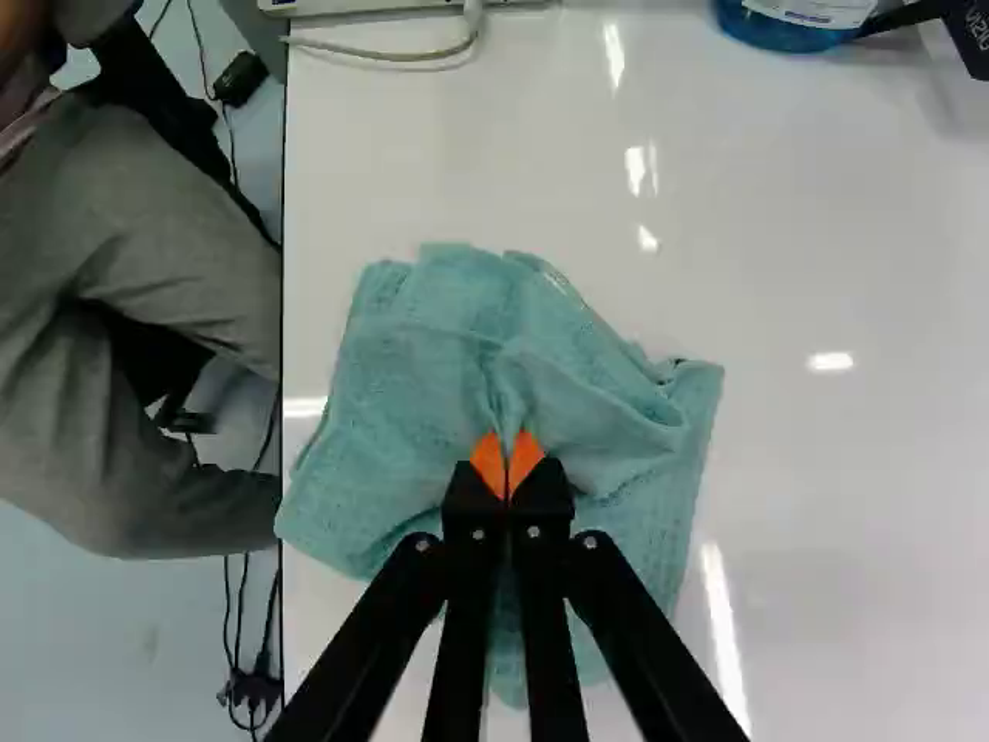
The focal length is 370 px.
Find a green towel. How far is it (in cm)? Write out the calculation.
Location: (469, 340)
Endpoints: (331, 393), (701, 468)
Size in the image = √((701 − 331)² + (468 − 393)²) = 378 px
Actual size ≈ 18.9 cm
Depth = focal length × actual size ÷ size in the image = 370 × 18.9 ÷ 378 = 18.5 cm
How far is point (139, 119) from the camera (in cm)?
46.7
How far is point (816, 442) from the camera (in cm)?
21.3
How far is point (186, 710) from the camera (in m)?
0.836
